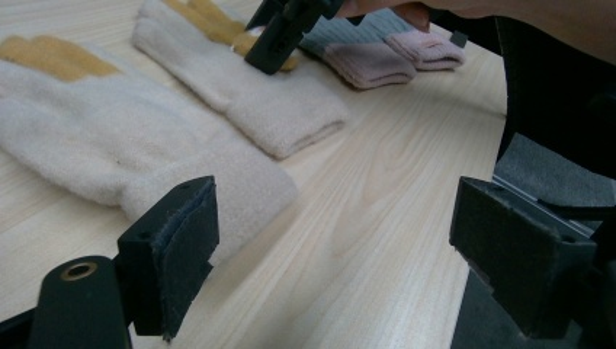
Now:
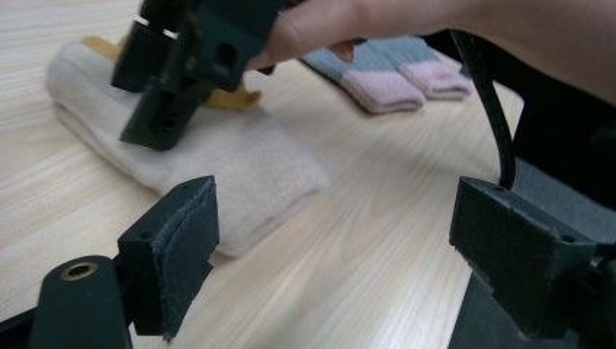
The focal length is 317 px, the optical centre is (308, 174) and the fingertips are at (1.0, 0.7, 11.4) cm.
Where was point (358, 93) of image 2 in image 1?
[342, 68]
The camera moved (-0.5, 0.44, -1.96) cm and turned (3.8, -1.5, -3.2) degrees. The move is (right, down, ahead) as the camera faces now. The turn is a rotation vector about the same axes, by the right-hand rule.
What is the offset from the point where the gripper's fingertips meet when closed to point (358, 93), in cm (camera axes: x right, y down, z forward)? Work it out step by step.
Same point in image 1: (342, 68)
Lens distortion: small
Without the rotation = (342, 68) rotated by (-3.8, 1.5, 3.2) degrees = (355, 93)
Disparity in x = 355 - 358 = -3 px, too small to triangulate
Depth ~ 28.8 cm
Right of the camera = (x - centre x) * depth / focal length = (358 - 308) * 28.8 / 317 = 4.5 cm
Down from the camera = (y - centre y) * depth / focal length = (93 - 174) * 28.8 / 317 = -7.4 cm
From the fingertips = (right, down, depth) - fingertips = (4.5, -7.4, 28.8) - (1.0, 0.7, 11.4) = (3.5, -8.1, 17.4) cm
Would the fingertips close on that exact spot? no
